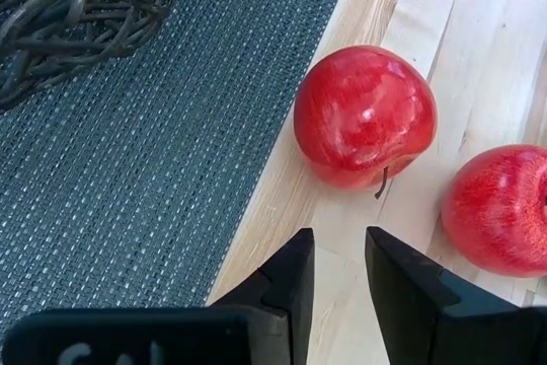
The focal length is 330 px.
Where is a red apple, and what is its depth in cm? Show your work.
Location: (519, 208)
Edge pixels: (518, 145), (518, 276)
Size in pixels = 276 − 145 = 131 px
True size ≈ 7.7 cm
Distance = focal length × true size / size in pixels = 330 × 7.7 / 131 = 19.4 cm
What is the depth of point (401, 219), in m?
0.234
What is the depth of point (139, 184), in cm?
19.8
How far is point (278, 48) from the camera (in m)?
0.228
